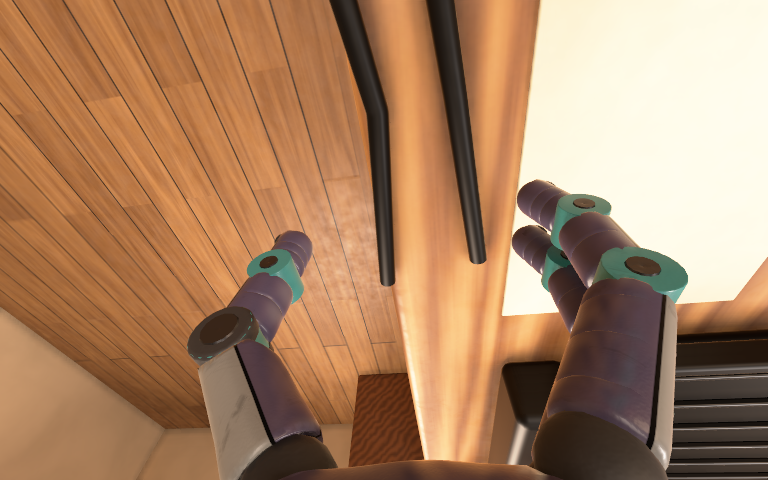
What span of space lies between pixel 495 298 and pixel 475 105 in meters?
0.23

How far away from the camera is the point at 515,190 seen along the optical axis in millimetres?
273

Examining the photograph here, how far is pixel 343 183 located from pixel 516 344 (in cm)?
83.1

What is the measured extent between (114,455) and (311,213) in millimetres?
2449

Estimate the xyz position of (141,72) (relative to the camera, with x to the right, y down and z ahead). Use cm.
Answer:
(-73.6, -50.9, 89.1)

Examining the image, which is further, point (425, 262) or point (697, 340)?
point (697, 340)

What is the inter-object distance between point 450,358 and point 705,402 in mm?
365

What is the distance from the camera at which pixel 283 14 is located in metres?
0.80

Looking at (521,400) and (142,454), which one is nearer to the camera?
(521,400)

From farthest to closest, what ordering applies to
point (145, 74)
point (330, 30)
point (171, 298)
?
point (171, 298)
point (145, 74)
point (330, 30)

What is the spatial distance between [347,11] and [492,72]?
0.11 metres

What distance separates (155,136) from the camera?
100.5 centimetres

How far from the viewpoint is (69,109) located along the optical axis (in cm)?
96.2

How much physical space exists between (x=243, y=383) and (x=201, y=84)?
1.12 m

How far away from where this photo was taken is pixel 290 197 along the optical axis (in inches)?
44.28

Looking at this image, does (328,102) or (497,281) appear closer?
(497,281)

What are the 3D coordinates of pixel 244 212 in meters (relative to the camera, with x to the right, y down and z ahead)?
(-0.558, -0.110, 1.172)

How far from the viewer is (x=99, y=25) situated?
825 millimetres

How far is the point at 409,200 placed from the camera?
283 mm

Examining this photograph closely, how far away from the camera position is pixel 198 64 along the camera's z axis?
0.87 metres

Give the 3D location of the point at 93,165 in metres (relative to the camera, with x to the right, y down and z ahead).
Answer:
(-1.066, -0.273, 1.076)

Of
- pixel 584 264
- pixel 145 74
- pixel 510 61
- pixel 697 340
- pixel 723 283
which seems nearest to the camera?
pixel 584 264

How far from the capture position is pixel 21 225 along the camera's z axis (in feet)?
4.11
